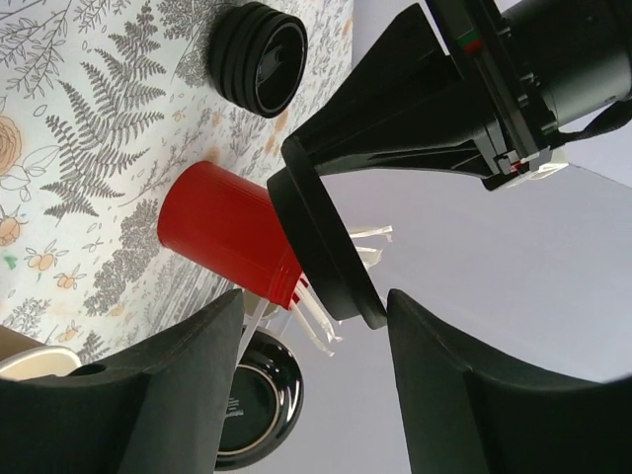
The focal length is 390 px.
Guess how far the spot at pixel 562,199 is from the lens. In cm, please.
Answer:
78.6 centimetres
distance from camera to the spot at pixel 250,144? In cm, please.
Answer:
50.8 centimetres
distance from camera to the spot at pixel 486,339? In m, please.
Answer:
0.749 metres
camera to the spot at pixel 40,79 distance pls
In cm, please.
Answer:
21.1 centimetres
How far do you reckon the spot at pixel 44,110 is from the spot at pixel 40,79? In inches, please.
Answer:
0.7 inches
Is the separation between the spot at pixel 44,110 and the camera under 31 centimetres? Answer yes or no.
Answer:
yes
